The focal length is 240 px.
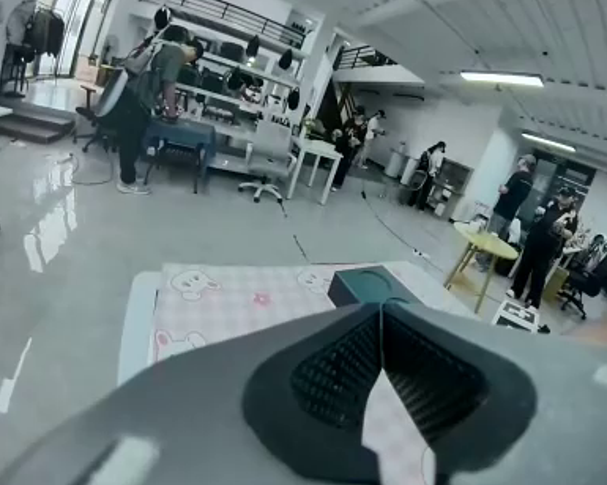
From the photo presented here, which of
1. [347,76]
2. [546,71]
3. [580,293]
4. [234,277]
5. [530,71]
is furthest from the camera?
[347,76]

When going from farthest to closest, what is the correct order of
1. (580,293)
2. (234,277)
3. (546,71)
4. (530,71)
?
1. (580,293)
2. (530,71)
3. (546,71)
4. (234,277)

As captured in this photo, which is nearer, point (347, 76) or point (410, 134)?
point (410, 134)

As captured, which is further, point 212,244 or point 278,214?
point 278,214

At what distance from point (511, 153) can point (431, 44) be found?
3.04 m

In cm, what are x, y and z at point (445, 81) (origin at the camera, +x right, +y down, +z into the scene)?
(242.2, -287.8, 309.5)

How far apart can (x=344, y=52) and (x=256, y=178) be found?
5028mm

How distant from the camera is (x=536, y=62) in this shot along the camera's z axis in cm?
137.9

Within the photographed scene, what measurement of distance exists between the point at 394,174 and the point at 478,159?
6.152 feet

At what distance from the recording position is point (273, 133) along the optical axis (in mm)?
2777

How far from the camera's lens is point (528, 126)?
9.819ft

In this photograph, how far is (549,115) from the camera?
2.34m

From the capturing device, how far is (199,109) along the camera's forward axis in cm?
265.9

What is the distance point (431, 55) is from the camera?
2.74 meters

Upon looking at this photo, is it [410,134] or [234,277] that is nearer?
[234,277]

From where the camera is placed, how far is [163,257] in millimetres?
1682

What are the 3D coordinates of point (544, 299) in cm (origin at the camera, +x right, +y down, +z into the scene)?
(304.2, 98.1, 217.1)

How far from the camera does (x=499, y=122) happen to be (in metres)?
3.06

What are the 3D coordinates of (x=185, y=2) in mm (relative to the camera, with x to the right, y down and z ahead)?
(-4183, -6656, 4989)

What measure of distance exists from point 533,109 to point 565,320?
3642mm

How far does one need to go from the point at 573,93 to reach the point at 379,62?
14.054ft

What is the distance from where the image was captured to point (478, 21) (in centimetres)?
135.9

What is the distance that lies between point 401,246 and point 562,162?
4.63 meters
